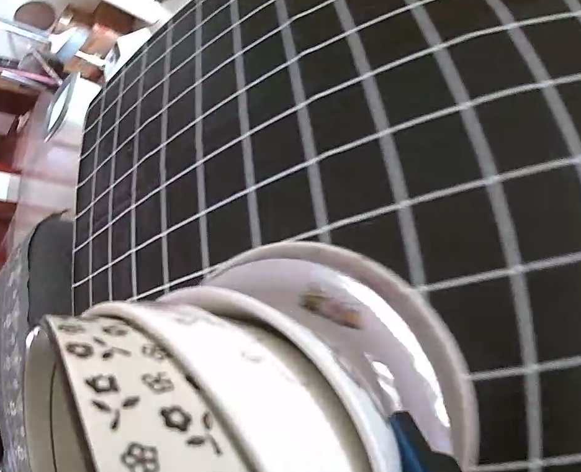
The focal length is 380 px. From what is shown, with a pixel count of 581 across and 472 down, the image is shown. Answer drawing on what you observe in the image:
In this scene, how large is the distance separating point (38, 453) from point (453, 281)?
208 millimetres

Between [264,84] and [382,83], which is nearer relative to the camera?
[382,83]

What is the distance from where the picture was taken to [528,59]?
17.3 centimetres

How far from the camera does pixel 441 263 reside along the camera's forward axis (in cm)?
18.5

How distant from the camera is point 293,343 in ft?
0.315

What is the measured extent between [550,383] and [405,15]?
0.797 feet

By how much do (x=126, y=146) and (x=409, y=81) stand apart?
0.320m

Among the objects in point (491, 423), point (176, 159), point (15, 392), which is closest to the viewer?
point (491, 423)

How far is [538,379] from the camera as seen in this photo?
14.2 centimetres

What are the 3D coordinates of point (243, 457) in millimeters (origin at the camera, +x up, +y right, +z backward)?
(-43, -9, -64)

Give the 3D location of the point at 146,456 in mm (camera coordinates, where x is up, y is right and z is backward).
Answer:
(-37, -26, -54)

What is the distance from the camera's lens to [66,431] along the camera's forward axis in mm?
114

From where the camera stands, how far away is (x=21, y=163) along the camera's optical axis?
262.5cm

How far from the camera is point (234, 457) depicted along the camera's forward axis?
6.3cm

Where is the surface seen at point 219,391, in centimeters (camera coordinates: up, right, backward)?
(-3.1, -1.4, -7.1)

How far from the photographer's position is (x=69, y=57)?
1.289 metres

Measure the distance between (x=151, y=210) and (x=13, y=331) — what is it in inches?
21.15

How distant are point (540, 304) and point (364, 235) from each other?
10.4 centimetres

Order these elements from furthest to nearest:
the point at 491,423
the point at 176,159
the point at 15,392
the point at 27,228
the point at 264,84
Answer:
1. the point at 27,228
2. the point at 15,392
3. the point at 176,159
4. the point at 264,84
5. the point at 491,423

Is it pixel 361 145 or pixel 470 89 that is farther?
pixel 361 145

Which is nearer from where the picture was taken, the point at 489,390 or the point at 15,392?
the point at 489,390

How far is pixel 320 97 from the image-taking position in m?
0.255

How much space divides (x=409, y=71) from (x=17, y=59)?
7.762 ft
